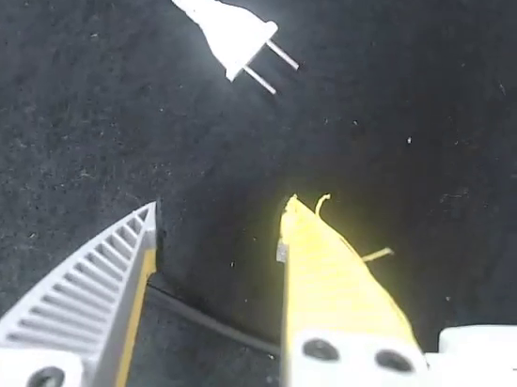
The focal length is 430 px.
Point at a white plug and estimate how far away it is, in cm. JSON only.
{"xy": [236, 34], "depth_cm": 16.8}
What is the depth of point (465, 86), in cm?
17.1
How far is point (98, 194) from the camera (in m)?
0.163
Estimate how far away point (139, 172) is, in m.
0.164
